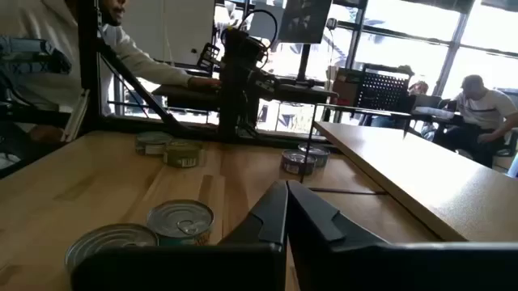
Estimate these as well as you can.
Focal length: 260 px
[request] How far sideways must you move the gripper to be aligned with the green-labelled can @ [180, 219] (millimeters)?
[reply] 119 to the left
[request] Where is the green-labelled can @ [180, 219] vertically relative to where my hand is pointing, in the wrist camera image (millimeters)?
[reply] 153 down
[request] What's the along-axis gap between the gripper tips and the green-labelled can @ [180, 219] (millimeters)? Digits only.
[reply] 189
